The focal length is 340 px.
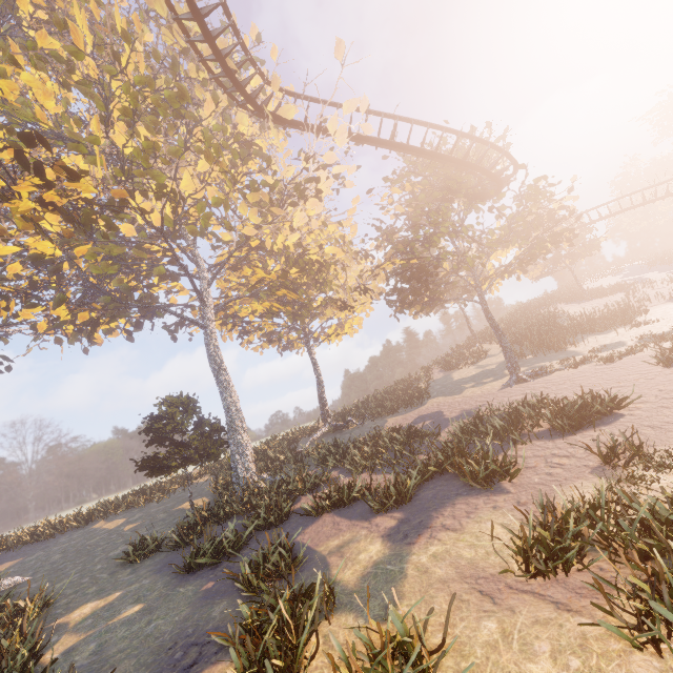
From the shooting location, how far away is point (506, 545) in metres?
7.47

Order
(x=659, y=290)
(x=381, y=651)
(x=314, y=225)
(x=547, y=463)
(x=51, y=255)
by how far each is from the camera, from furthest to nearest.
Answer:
1. (x=659, y=290)
2. (x=314, y=225)
3. (x=51, y=255)
4. (x=547, y=463)
5. (x=381, y=651)

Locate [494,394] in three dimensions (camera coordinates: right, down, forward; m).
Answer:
(10.68, 3.94, 22.70)

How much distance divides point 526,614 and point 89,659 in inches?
410

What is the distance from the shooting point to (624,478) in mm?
8953

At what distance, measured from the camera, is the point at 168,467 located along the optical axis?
17.0m

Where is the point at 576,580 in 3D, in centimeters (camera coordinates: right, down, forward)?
(441, 449, 618)

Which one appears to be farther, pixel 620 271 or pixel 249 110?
pixel 620 271

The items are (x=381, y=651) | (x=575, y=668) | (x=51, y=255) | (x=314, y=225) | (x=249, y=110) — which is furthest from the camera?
(x=314, y=225)

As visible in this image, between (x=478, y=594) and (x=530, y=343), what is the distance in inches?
1193

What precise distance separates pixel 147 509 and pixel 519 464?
22022mm

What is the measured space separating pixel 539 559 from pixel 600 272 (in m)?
61.6

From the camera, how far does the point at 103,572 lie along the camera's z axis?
1409 centimetres

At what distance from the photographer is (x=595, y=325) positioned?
3038cm

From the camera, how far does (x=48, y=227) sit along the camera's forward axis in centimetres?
1784

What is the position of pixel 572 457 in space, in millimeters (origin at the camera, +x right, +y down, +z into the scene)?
(7602, 3911, 10836)

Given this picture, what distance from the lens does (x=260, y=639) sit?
632cm

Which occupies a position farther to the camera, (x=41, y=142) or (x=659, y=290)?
(x=659, y=290)

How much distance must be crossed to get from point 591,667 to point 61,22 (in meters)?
22.1

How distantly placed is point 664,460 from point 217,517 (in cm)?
1682

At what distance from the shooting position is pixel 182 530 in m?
14.7

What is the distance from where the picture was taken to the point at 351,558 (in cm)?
906

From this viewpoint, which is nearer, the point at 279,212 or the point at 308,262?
the point at 279,212
